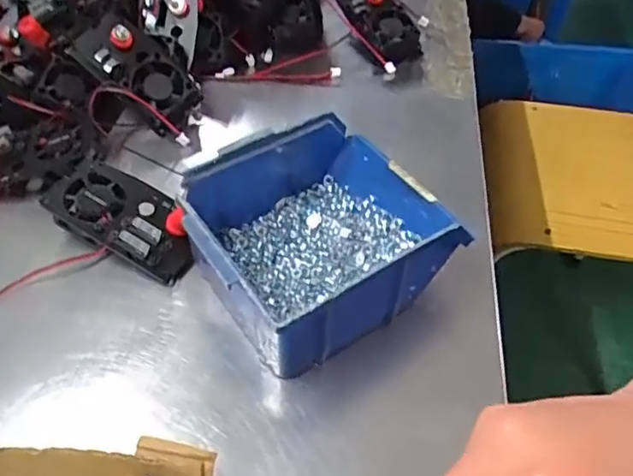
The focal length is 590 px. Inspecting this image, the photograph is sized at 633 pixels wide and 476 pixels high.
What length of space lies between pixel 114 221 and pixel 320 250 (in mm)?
132

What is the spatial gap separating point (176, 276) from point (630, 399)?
0.256m

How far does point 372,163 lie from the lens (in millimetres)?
396

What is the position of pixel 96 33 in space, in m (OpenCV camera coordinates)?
(-0.170, -0.158, 0.457)

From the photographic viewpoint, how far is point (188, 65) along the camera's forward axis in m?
0.497

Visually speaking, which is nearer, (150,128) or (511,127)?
(150,128)

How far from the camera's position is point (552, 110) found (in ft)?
3.566

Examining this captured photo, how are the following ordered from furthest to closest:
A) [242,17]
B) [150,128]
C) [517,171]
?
[517,171]
[242,17]
[150,128]

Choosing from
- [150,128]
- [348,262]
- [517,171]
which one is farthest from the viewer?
[517,171]

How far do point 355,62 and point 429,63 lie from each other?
70 millimetres

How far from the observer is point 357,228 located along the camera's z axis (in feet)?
1.280

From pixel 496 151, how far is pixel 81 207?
808mm

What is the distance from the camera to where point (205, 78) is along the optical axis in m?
0.512

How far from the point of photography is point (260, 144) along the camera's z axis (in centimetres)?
36.0

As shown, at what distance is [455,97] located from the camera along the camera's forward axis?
51.1 cm

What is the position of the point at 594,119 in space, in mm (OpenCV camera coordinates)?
(500, -213, 1063)

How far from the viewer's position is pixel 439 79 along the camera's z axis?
0.540 m

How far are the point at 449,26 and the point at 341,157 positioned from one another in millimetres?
267

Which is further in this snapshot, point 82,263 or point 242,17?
point 242,17

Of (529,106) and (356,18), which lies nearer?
(356,18)

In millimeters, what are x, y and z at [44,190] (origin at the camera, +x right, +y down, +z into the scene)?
(-195, -34, 426)

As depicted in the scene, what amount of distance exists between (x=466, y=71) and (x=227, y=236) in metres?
0.289

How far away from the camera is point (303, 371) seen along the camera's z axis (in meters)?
0.331
